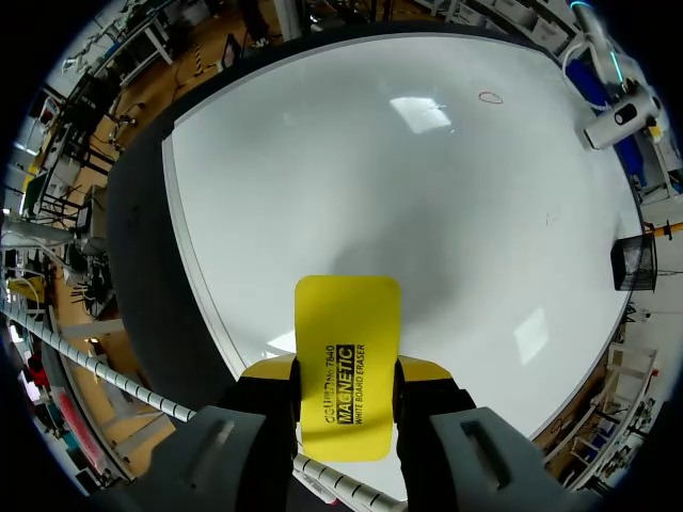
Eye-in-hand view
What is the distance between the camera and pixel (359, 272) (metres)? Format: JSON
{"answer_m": 0.165}
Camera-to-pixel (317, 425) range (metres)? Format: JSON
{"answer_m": 0.083}
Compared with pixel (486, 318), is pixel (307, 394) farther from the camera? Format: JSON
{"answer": false}
